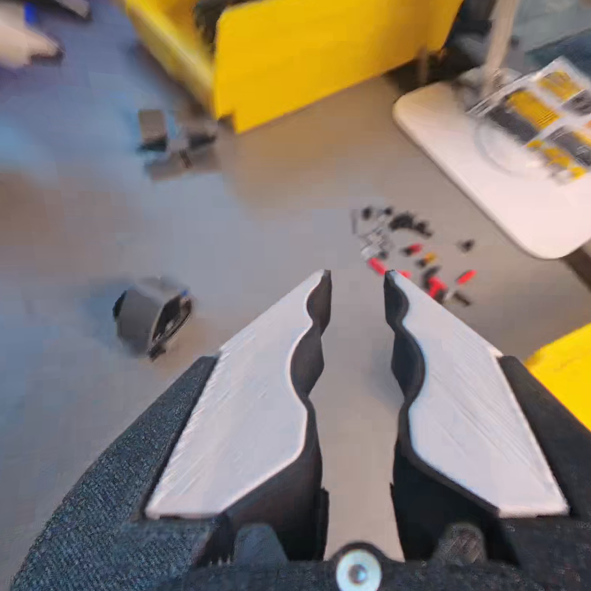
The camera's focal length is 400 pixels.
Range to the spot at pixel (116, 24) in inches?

18.1 inches.

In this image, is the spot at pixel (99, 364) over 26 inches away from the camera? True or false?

False.

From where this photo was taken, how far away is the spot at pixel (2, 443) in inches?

10.3 inches.

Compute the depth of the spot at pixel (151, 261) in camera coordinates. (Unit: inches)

12.6 inches.

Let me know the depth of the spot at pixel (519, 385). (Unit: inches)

3.1 inches.

